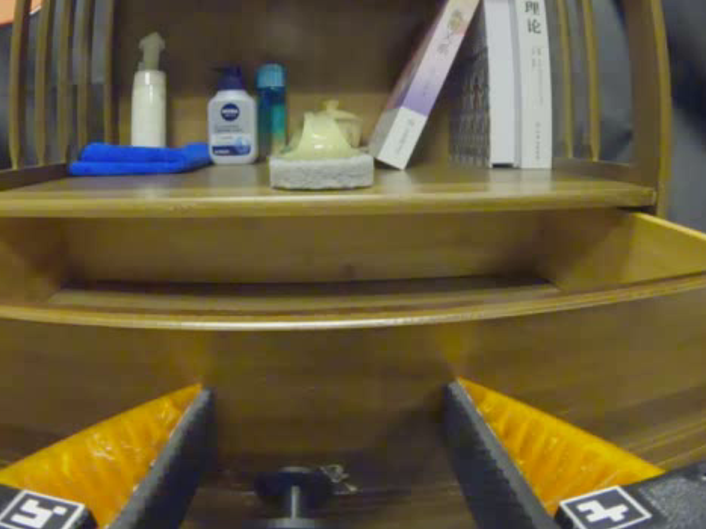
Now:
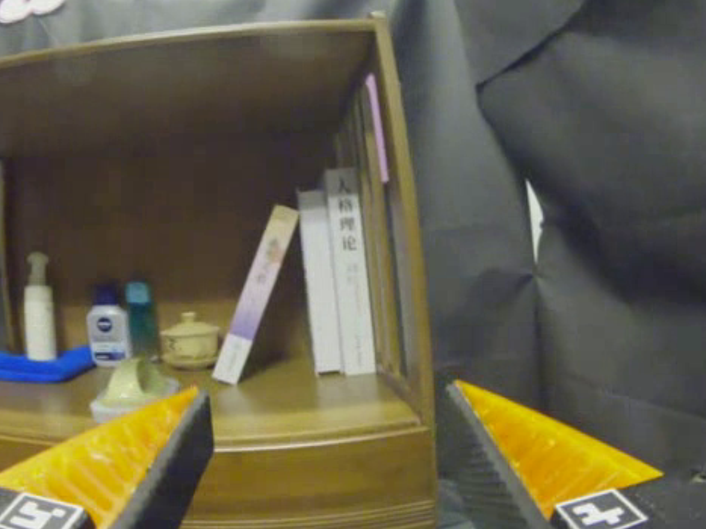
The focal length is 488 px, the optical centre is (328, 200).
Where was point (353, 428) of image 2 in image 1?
[585, 191]
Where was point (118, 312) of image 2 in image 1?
[247, 98]
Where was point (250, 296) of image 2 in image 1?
[428, 67]
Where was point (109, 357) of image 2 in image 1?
[231, 151]
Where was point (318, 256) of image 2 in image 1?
[500, 35]
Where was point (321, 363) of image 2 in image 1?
[495, 150]
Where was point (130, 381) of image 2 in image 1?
[322, 128]
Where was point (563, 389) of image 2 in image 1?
hidden
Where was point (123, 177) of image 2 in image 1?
out of view
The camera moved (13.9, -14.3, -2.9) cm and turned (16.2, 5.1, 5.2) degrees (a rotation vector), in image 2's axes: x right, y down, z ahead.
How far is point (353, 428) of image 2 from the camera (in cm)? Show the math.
Same point in image 1: (585, 191)
Lens distortion: too large to triangulate
Depth ≈ 35.3 cm
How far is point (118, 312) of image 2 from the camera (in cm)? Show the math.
Same point in image 1: (247, 98)
Lens distortion: too large to triangulate
Depth ≈ 62.9 cm
